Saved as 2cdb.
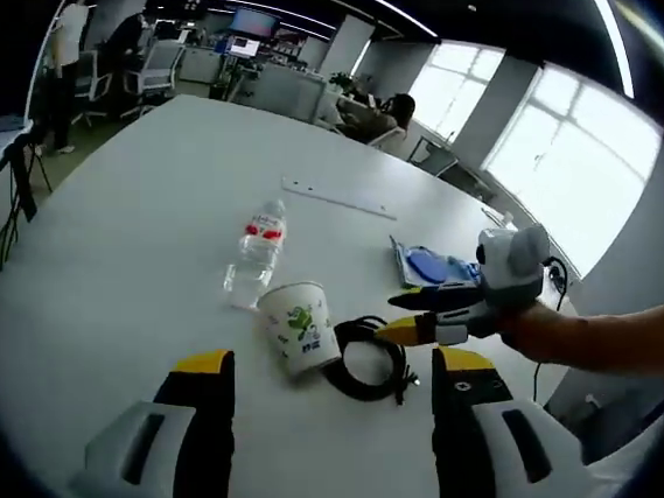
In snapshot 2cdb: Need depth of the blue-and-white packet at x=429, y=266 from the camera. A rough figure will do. about 49 cm
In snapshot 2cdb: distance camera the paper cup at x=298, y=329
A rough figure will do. about 22 cm
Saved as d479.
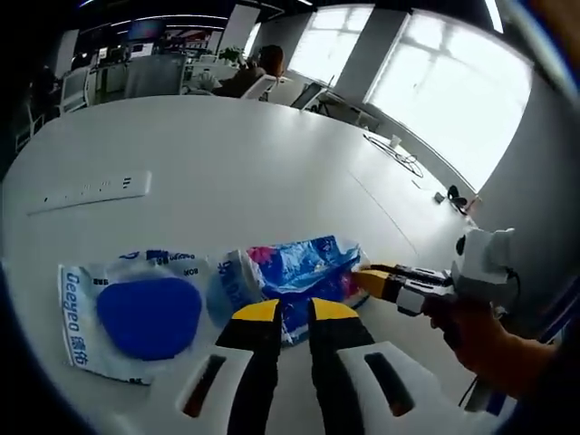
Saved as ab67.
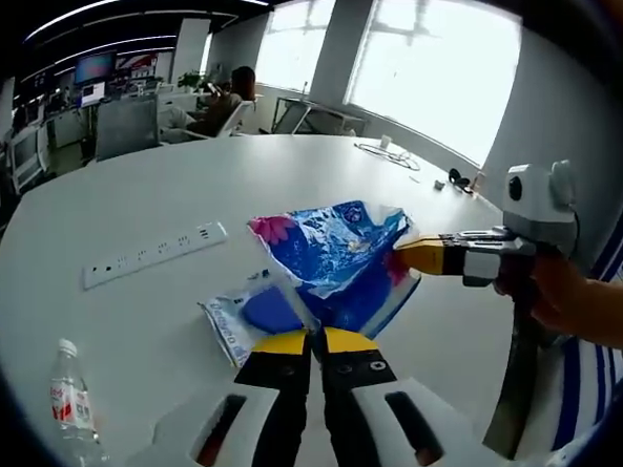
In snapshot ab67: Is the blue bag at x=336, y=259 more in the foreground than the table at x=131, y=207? yes
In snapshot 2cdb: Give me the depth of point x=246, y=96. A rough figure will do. about 211 cm
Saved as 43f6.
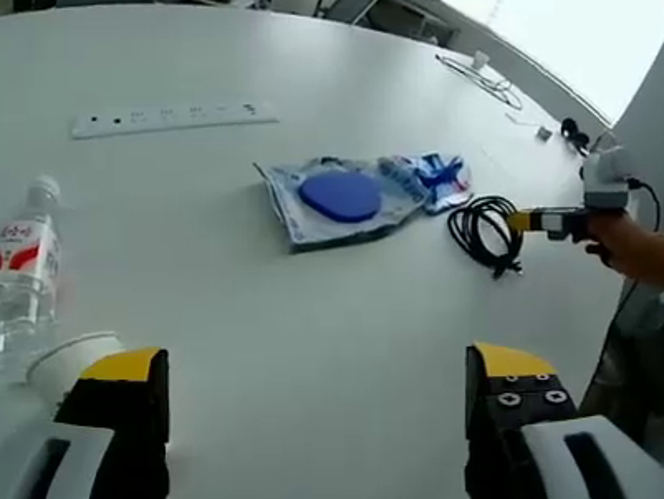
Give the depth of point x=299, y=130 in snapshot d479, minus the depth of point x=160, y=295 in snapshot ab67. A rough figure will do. 34 cm
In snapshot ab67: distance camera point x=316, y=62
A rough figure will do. about 242 cm
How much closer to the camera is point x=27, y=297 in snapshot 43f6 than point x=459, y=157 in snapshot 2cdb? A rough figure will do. 261 cm
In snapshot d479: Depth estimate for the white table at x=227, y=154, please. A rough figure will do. about 35 cm
